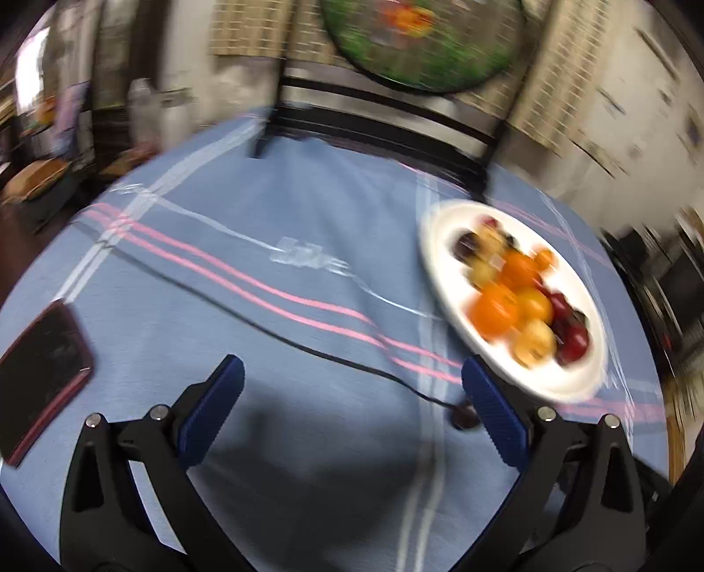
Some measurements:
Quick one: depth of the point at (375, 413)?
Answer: About 15.1 centimeters
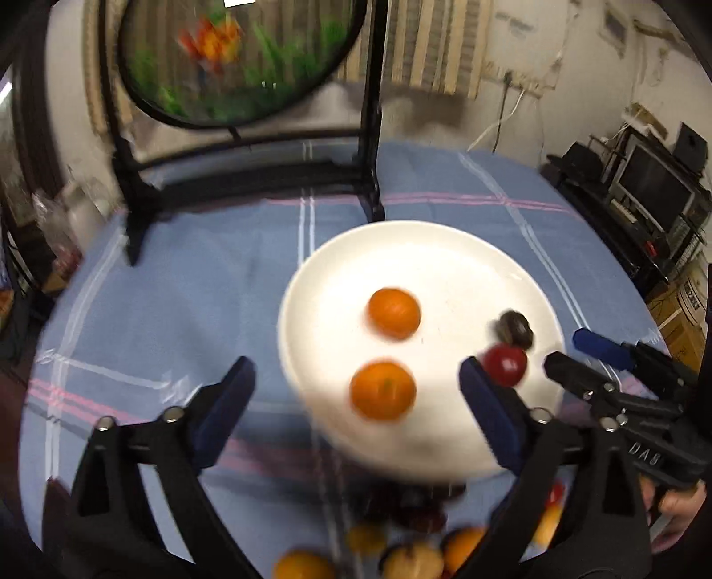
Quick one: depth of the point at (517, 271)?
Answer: About 26.0 centimeters
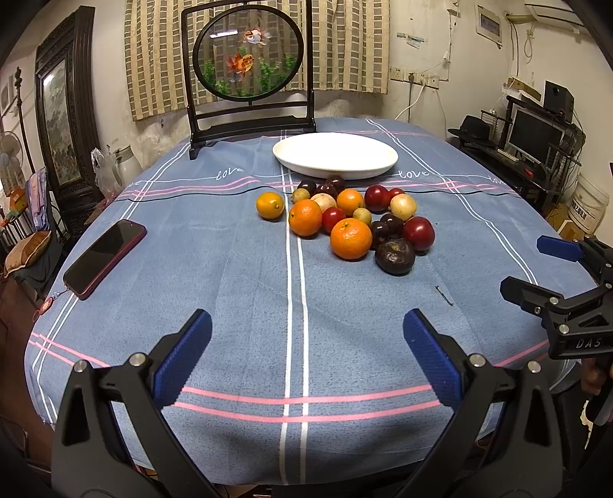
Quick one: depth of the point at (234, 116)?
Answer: About 114.1 centimeters
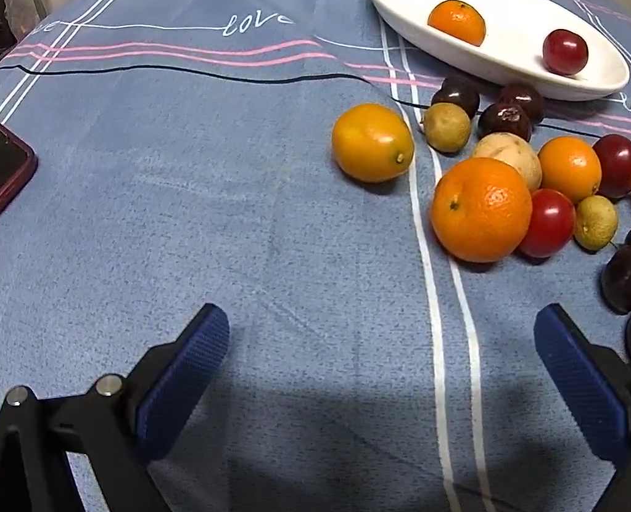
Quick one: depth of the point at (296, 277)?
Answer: About 15.1 centimeters
